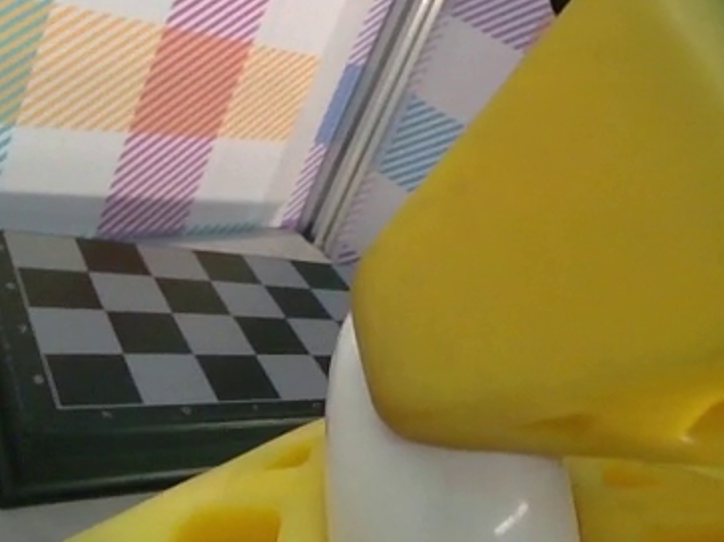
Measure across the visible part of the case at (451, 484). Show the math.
True size ≈ 1.9 cm
Edge pixels: (327, 488), (568, 482)
Apparent size = √((568 − 327)² + (488 − 482)²) = 241 px
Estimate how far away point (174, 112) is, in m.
0.624
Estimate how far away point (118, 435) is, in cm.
36.4
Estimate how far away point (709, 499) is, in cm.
7.0
